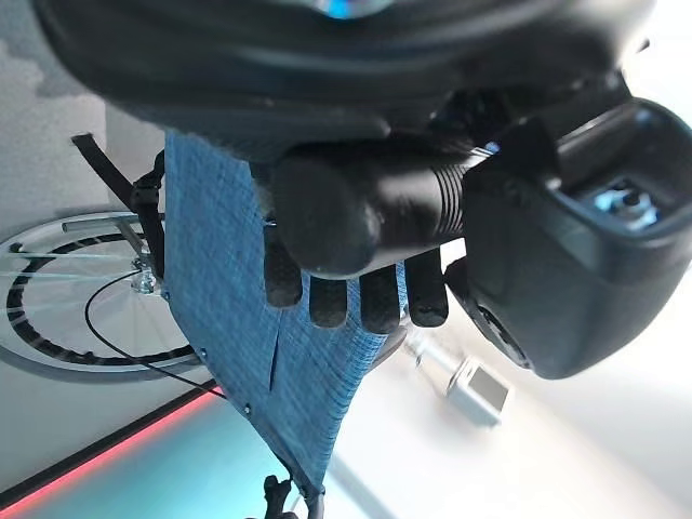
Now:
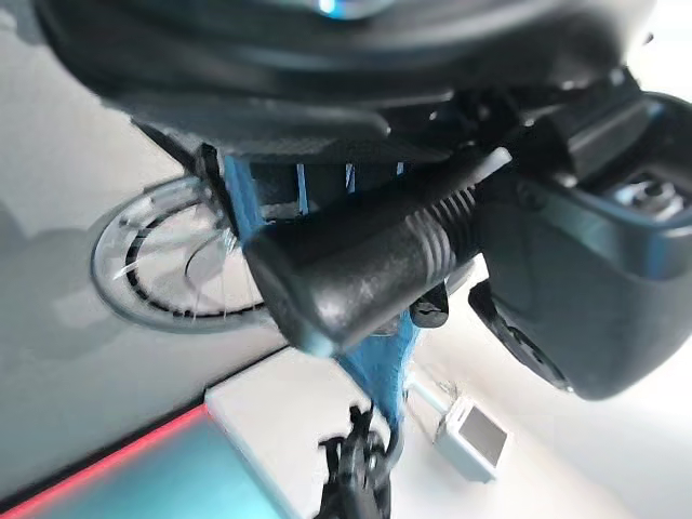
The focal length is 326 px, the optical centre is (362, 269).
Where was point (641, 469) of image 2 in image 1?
[627, 417]
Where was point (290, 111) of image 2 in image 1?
on the gripper
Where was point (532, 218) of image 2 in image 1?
on the gripper
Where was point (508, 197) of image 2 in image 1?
on the gripper
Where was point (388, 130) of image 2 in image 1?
on the gripper
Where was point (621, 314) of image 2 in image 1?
on the gripper
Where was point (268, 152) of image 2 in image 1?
on the gripper
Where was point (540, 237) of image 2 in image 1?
on the gripper
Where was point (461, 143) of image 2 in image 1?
on the gripper
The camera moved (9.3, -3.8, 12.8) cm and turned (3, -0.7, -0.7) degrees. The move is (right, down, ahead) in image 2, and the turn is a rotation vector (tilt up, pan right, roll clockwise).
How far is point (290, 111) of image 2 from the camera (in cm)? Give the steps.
In image 1: it moves with the camera, so can't triangulate
Depth ≈ 5.6 cm
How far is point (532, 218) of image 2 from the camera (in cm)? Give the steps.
In image 1: it moves with the camera, so can't triangulate
Depth ≈ 6.3 cm
